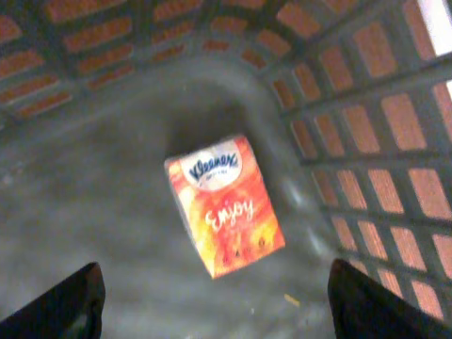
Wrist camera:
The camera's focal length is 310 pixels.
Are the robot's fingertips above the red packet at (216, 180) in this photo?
No.
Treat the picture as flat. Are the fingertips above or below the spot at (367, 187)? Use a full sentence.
In the picture, the fingertips are below the spot at (367, 187).
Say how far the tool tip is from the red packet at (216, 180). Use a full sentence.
The red packet is located 8.6cm from the end effector's fingertips.
